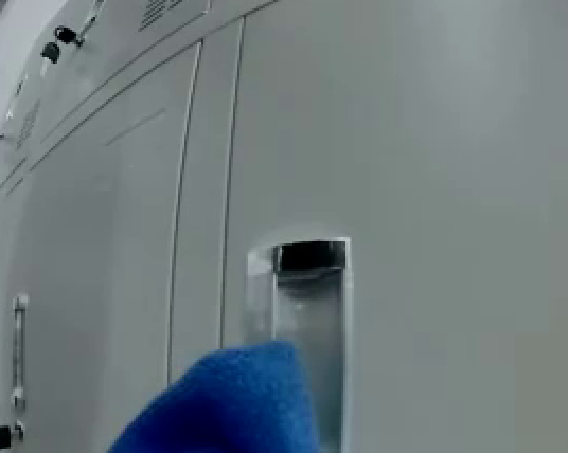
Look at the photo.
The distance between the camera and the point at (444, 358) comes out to 0.093 m.
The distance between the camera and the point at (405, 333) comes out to 0.101 m.
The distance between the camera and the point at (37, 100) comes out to 0.403 m.
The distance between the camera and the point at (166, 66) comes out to 0.222 m.
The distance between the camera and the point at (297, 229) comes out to 0.133 m.
